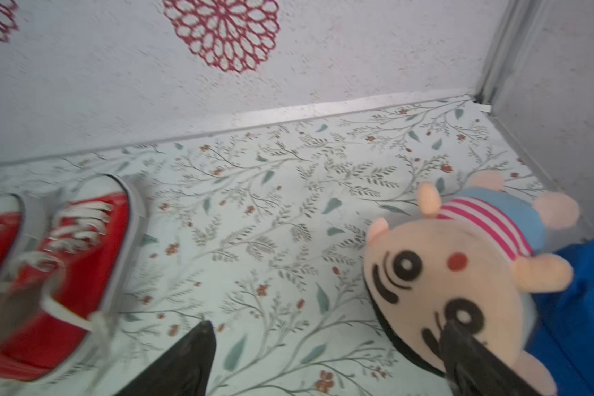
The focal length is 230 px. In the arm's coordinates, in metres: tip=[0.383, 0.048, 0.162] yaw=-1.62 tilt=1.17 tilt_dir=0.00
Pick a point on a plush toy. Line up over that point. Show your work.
Plush toy: pixel (455, 265)
Going straight down, the gripper lands at: (351, 380)
Offset right in the image ≈ 0.080 m
Offset up in the image ≈ 0.050 m
Image right, in the arm's axes = (cos(yaw), sin(yaw)) = (cos(-1.62), sin(-1.62)) = (-0.049, -0.999)
Image up, in the arm's axes = (-sin(yaw), cos(yaw)) = (0.999, -0.049)
Move = offset right × image right + offset up × image up = 0.080 × (-0.049, -0.999) + 0.050 × (0.999, -0.049) = (0.046, -0.082) m
Target = tip + move = (0.383, 0.048) + (0.046, -0.082) = (0.429, -0.034) m
Distance to move = √(0.046² + (-0.082)²) = 0.094 m
Already lined up (within 0.02 m)? 0.094 ≥ 0.02, so no
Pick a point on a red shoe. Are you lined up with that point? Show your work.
Red shoe: pixel (92, 226)
Going straight down, the gripper lands at: (351, 380)
Offset right in the image ≈ -0.323 m
Offset up in the image ≈ 0.148 m
Image right, in the arm's axes = (cos(yaw), sin(yaw)) = (cos(-1.62), sin(-1.62)) = (-0.049, -0.999)
Image up, in the arm's axes = (-sin(yaw), cos(yaw)) = (0.999, -0.049)
Move = offset right × image right + offset up × image up = -0.323 × (-0.049, -0.999) + 0.148 × (0.999, -0.049) = (0.164, 0.315) m
Target = tip + move = (0.383, 0.048) + (0.164, 0.315) = (0.547, 0.363) m
Distance to move = √(0.164² + 0.315²) = 0.355 m
Lined up (within 0.02 m)? 0.355 ≥ 0.02, so no
